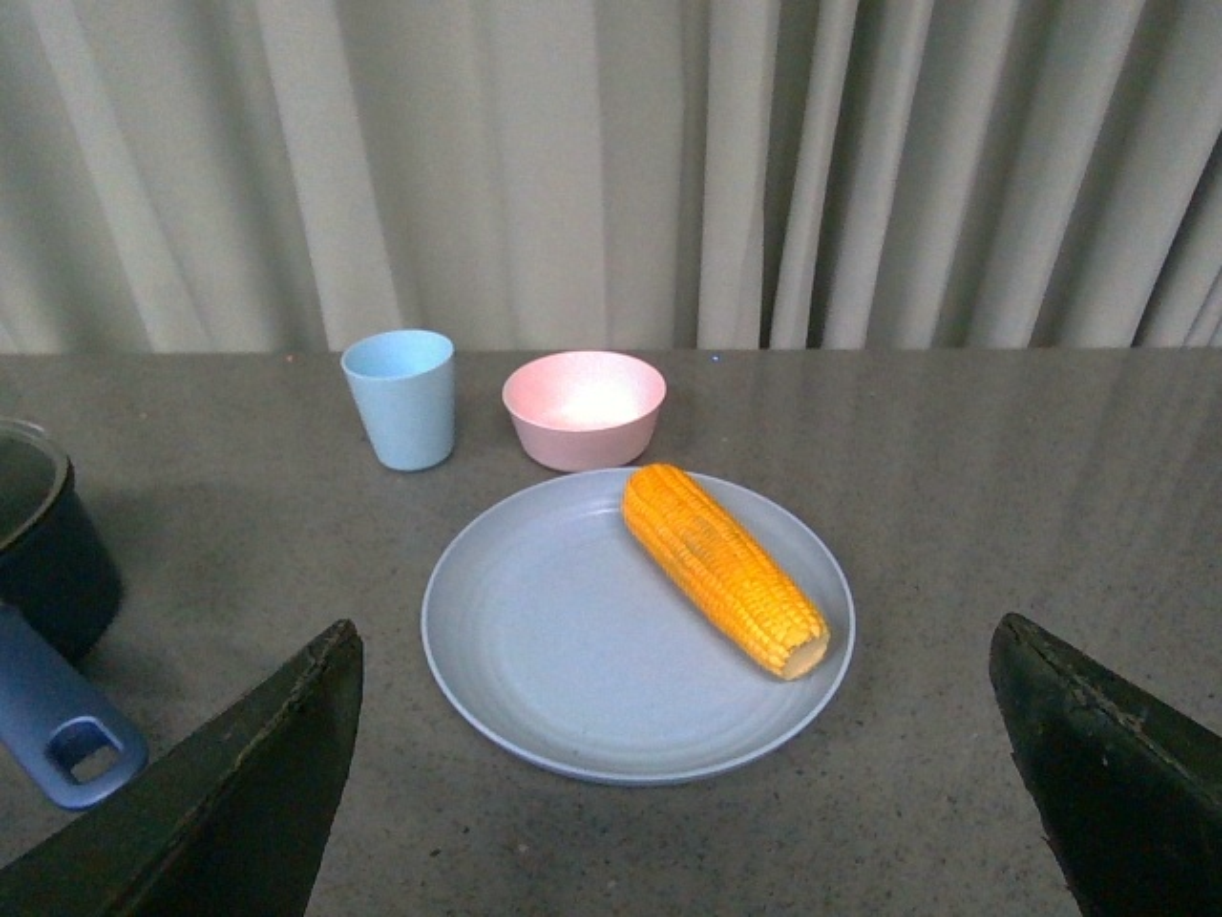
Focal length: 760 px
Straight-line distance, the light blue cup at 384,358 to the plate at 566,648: 0.280m.
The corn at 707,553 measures 0.047m across.
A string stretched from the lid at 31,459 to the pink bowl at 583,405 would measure 0.364m.
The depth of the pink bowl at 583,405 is 0.619m.
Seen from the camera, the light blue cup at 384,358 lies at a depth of 0.566m.
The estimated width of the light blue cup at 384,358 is 0.066m.
